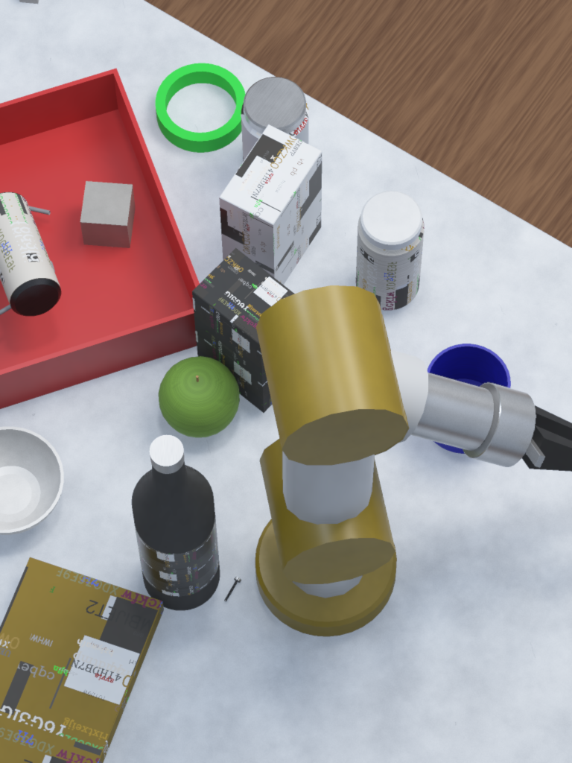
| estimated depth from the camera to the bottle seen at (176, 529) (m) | 2.35 |
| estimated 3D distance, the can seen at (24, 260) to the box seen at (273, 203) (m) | 0.26 |
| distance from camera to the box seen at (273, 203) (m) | 2.54 |
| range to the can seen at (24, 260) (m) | 2.57 |
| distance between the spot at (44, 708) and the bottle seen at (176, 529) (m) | 0.25 |
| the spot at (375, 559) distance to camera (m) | 2.38 |
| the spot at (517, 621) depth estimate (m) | 2.52 |
